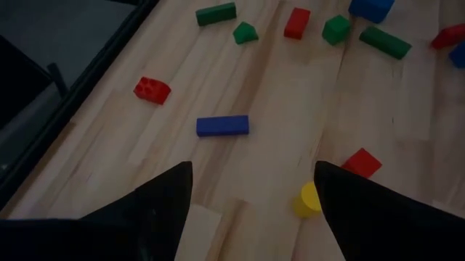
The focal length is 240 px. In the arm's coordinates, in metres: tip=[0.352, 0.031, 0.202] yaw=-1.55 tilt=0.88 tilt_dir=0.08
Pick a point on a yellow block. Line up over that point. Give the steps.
Yellow block: pixel (306, 199)
Going straight down, the gripper lands at: (255, 233)
Offset right in the picture ~ 0.053 m
Offset up in the picture ~ 0.023 m
Picture right, in the arm's axes = (cos(yaw), sin(yaw)) = (cos(-1.55), sin(-1.55)) = (0.021, -1.000)
Picture up, in the arm's axes = (-sin(yaw), cos(yaw)) = (1.000, 0.021)
Move = offset right * picture right + offset up * picture up = 0.053 * (0.021, -1.000) + 0.023 * (1.000, 0.021) = (0.024, -0.053) m
New position = tip + move = (0.352, 0.031) + (0.024, -0.053) = (0.376, -0.022) m
Distance to move = sqrt(0.024**2 + (-0.053)**2) = 0.058 m
Already lined up (within 0.02 m)? 0.058 >= 0.02, so no
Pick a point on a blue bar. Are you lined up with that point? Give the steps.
Blue bar: pixel (222, 125)
Going straight down, the gripper lands at: (255, 233)
Offset right in the picture ~ -0.040 m
Offset up in the picture ~ 0.140 m
Picture right, in the arm's axes = (cos(yaw), sin(yaw)) = (cos(-1.55), sin(-1.55)) = (0.021, -1.000)
Picture up, in the arm's axes = (-sin(yaw), cos(yaw)) = (1.000, 0.021)
Move = offset right * picture right + offset up * picture up = -0.040 * (0.021, -1.000) + 0.140 * (1.000, 0.021) = (0.139, 0.043) m
New position = tip + move = (0.352, 0.031) + (0.139, 0.043) = (0.491, 0.074) m
Distance to move = sqrt(0.139**2 + 0.043**2) = 0.145 m
Lined up (within 0.02 m)? 0.145 >= 0.02, so no
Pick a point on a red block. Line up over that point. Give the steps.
Red block: pixel (361, 162)
Going straight down, the gripper lands at: (255, 233)
Offset right in the picture ~ 0.130 m
Offset up in the picture ~ 0.071 m
Picture right, in the arm's axes = (cos(yaw), sin(yaw)) = (cos(-1.55), sin(-1.55)) = (0.021, -1.000)
Picture up, in the arm's axes = (-sin(yaw), cos(yaw)) = (1.000, 0.021)
Move = offset right * picture right + offset up * picture up = 0.130 * (0.021, -1.000) + 0.071 * (1.000, 0.021) = (0.074, -0.129) m
New position = tip + move = (0.352, 0.031) + (0.074, -0.129) = (0.426, -0.098) m
Distance to move = sqrt(0.074**2 + (-0.129)**2) = 0.149 m
Already lined up (within 0.02 m)? 0.149 >= 0.02, so no
